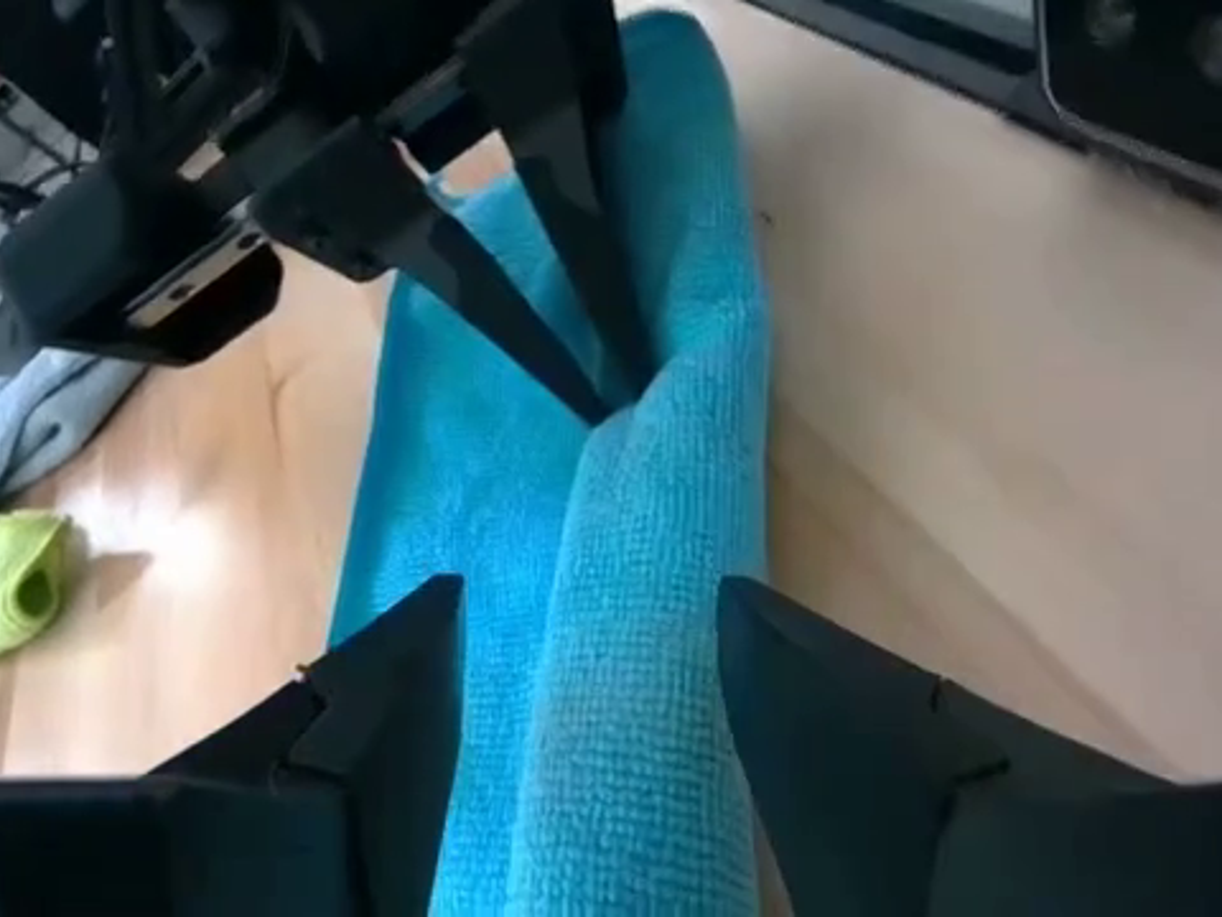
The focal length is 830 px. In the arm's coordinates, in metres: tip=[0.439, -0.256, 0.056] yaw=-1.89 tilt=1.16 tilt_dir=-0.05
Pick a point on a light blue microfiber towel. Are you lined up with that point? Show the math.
Light blue microfiber towel: pixel (591, 523)
Going straight down, the gripper lands at: (643, 658)
Gap right in the picture ≈ -0.007 m
Gap up in the picture ≈ 0.026 m
Picture right, in the arm's axes = (cos(yaw), sin(yaw)) = (cos(-1.89), sin(-1.89)) = (-0.314, -0.949)
Picture up, in the arm's axes = (-sin(yaw), cos(yaw)) = (0.949, -0.314)
Move = gap right · picture right + gap up · picture up = -0.007 · (-0.314, -0.949) + 0.026 · (0.949, -0.314) = (0.027, -0.002) m
Target = tip + move = (0.439, -0.256) + (0.027, -0.002) = (0.466, -0.258) m
Length of the move = √(0.027² + (-0.002)²) = 0.027 m
Lined up (within 0.02 m)? 0.027 ≥ 0.02, so no
